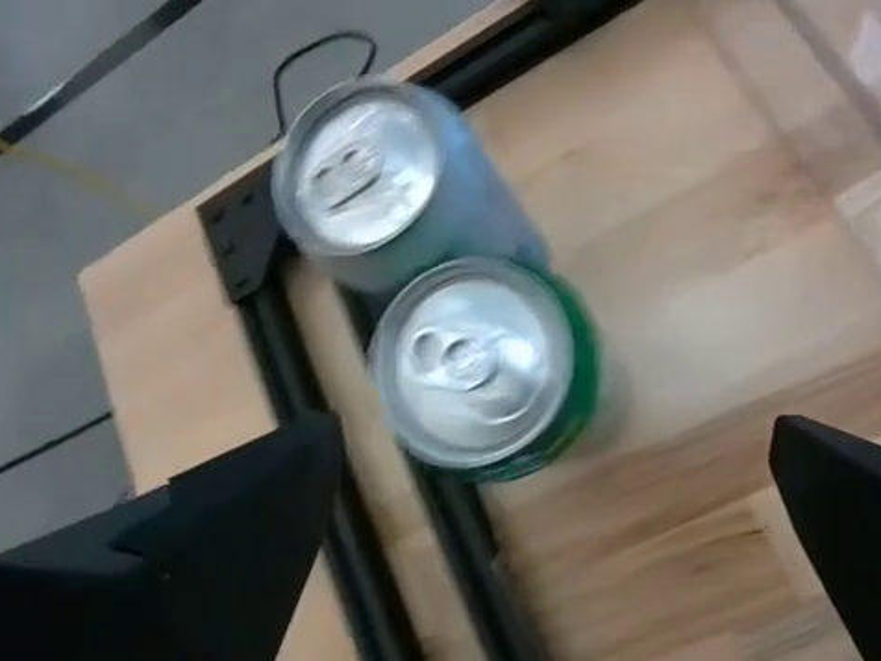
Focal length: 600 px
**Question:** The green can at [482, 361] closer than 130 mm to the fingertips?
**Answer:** Yep

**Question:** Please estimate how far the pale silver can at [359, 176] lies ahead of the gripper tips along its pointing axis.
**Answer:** 8.8 cm in the pointing direction.

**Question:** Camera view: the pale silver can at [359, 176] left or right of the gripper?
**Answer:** Hmm, left.

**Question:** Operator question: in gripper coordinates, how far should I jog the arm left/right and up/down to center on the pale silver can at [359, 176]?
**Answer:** Go 5.3 cm to the left and 4.0 cm up.

